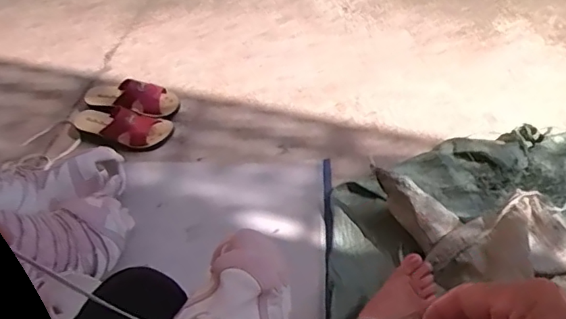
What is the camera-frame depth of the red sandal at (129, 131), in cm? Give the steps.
Opposite edges: (75, 115), (166, 140)
Physical span across the line of sight: about 20.8 cm
Span in pixels = sqrt((166 - 75)^2 + (140 - 115)^2) = 94 px
Focal length: about 520 px
Depth = focal length * physical span / span in pixels = 520 * 20.8 / 94 = 115.1 cm
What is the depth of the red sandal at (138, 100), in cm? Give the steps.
Opposite edges: (87, 91), (180, 105)
Physical span across the line of sight: about 21.7 cm
Span in pixels = sqrt((180 - 87)^2 + (105 - 91)^2) = 94 px
Depth = focal length * physical span / span in pixels = 520 * 21.7 / 94 = 120.0 cm
